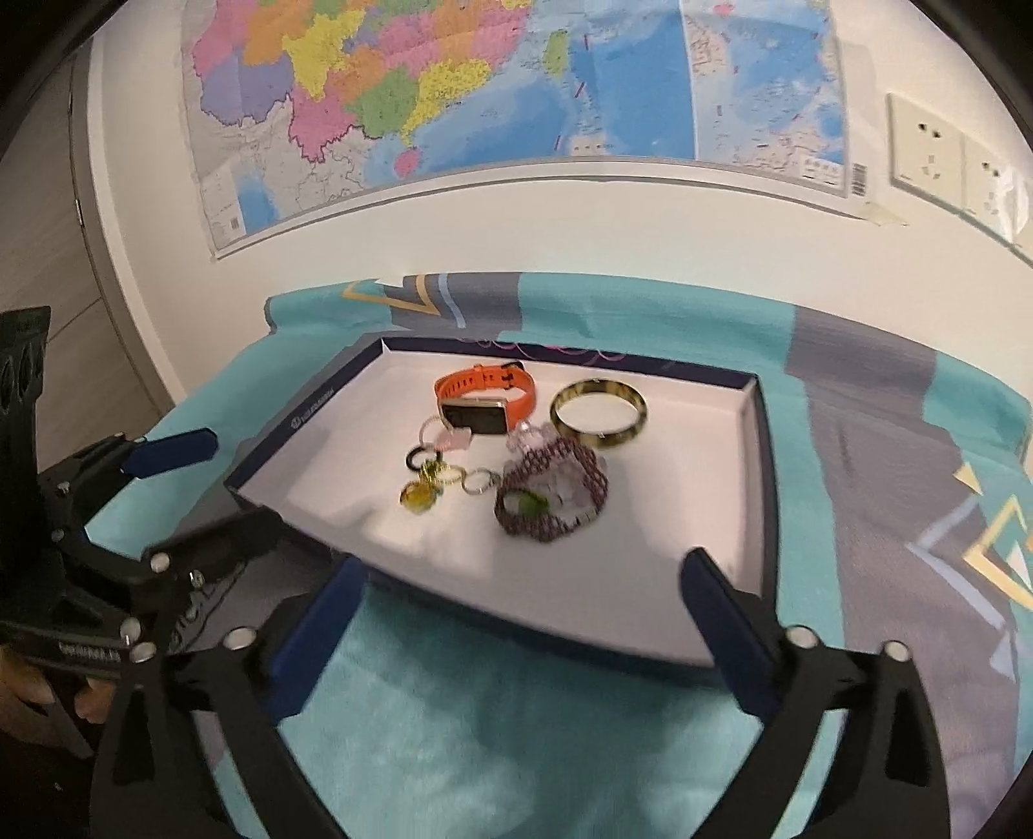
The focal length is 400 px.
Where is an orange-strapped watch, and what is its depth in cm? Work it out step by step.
Location: (460, 412)
Edge pixels: (438, 404), (535, 395)
Apparent size = √((535 − 438)² + (404 − 395)²) = 97 px
Actual size ≈ 6.0 cm
Depth = focal length × actual size ÷ apparent size = 400 × 6.0 ÷ 97 = 24.7 cm
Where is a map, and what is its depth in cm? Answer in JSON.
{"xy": [281, 155], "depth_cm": 34.4}
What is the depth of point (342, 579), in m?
0.10
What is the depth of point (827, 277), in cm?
23.8
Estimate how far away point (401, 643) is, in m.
0.15
